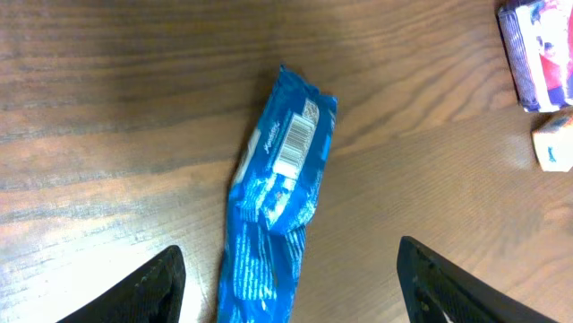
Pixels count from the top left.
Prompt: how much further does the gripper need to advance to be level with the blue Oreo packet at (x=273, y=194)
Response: 2.9 inches

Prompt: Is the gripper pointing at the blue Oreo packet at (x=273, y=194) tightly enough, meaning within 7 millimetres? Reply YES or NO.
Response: NO

